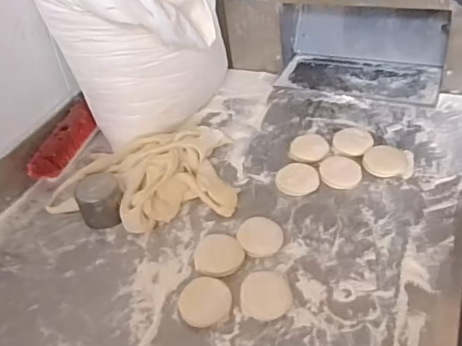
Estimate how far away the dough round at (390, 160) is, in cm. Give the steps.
Opposite edges: (361, 162), (413, 162)
Physical size ≈ 9.6 cm
Size in the image = 413 - 361 = 52 px
Focal length ≈ 520 px
Depth = focal length × physical size / size in the image = 520 × 9.6 / 52 = 96.0 cm
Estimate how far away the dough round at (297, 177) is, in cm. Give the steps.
Opposite edges: (275, 179), (320, 179)
Physical size ≈ 8.3 cm
Size in the image = 320 - 275 = 45 px
Depth = focal length × physical size / size in the image = 520 × 8.3 / 45 = 95.9 cm
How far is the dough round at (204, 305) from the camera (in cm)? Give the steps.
Opposite edges: (176, 302), (232, 302)
Physical size ≈ 8.3 cm
Size in the image = 232 - 176 = 56 px
Depth = focal length × physical size / size in the image = 520 × 8.3 / 56 = 77.1 cm
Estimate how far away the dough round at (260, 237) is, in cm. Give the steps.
Opposite edges: (236, 236), (284, 236)
Physical size ≈ 8.0 cm
Size in the image = 284 - 236 = 48 px
Depth = focal length × physical size / size in the image = 520 × 8.0 / 48 = 86.7 cm
